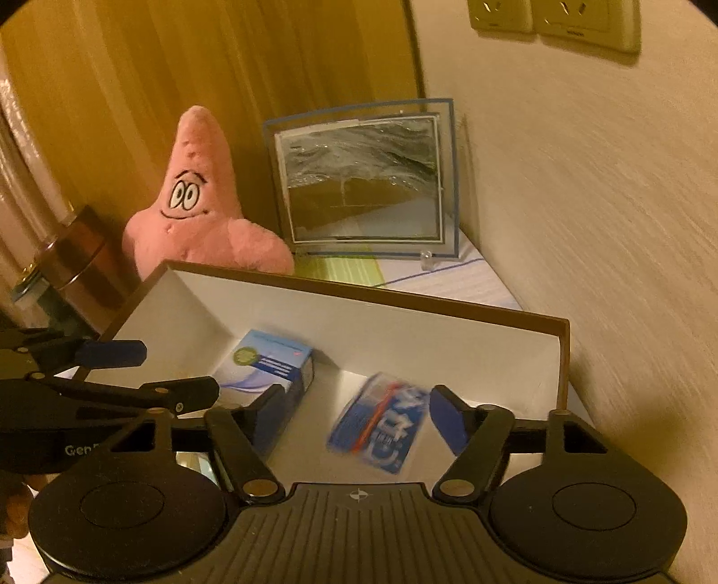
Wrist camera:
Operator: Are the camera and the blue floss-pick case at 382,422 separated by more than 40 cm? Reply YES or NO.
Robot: NO
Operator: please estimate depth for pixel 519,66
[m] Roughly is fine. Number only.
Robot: 0.18
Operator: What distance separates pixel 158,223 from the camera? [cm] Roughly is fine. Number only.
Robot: 31
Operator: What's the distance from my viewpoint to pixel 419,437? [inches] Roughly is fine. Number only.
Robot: 9
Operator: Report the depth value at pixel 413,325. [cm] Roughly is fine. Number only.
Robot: 20
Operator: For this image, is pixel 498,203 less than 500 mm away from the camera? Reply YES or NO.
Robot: YES
